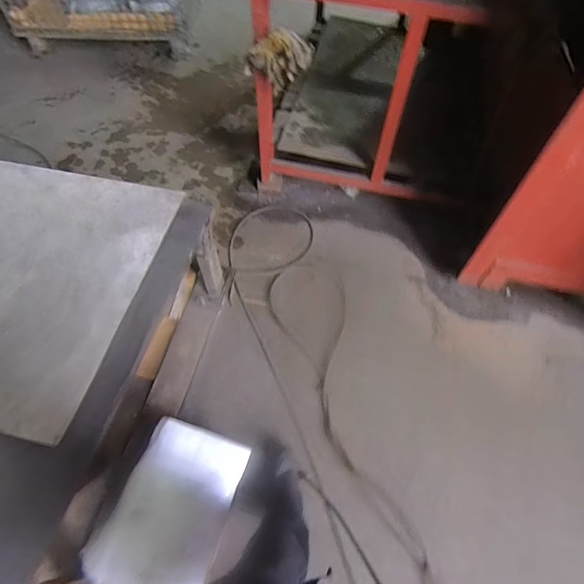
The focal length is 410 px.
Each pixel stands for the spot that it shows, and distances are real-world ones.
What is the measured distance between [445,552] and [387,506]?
18.4cm

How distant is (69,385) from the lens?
980mm

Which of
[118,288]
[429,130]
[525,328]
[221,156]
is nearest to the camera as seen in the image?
[118,288]

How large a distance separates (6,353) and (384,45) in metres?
2.186

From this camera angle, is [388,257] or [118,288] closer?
[118,288]

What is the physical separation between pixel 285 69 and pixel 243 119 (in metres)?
0.899

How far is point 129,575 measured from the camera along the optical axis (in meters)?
0.846

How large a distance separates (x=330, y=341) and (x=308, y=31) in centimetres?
181.1

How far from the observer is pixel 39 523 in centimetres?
85.5

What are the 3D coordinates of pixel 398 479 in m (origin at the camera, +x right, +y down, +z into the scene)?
(0.322, 0.569, 1.234)

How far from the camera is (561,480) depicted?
1.178 metres

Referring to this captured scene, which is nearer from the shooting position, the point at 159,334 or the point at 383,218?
the point at 159,334

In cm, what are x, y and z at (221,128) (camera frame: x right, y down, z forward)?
(-36.7, -85.0, 211.6)

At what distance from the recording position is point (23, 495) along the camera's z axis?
0.864 m

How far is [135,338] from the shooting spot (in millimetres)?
1054

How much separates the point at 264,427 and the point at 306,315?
0.437 metres

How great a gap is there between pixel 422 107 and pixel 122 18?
1.708 m

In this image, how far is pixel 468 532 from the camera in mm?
1143

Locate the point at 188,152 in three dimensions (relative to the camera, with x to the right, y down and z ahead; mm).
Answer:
(-516, -695, 2028)

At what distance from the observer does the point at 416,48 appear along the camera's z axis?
1172mm

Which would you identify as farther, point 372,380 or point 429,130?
point 429,130

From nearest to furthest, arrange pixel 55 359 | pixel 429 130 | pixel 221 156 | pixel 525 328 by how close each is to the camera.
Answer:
1. pixel 55 359
2. pixel 525 328
3. pixel 429 130
4. pixel 221 156

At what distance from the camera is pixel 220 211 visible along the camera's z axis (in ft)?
5.925
